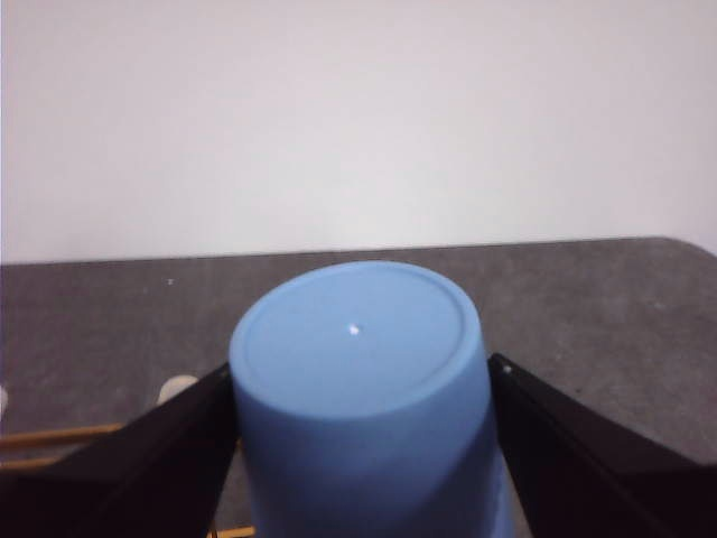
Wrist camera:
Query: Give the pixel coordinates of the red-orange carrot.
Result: I don't see any red-orange carrot in this image.
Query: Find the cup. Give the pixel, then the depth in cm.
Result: (359,393), 9 cm
